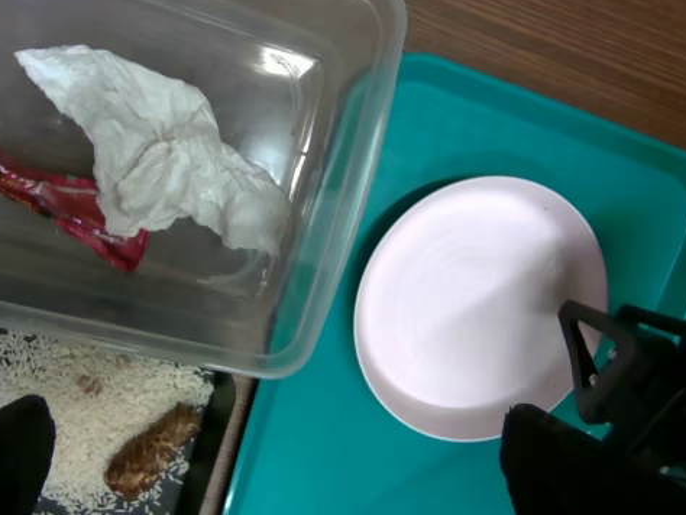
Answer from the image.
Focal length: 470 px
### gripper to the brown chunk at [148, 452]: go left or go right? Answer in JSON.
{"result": "left"}

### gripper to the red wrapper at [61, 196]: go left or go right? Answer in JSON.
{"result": "left"}

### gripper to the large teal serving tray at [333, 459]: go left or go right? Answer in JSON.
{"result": "right"}

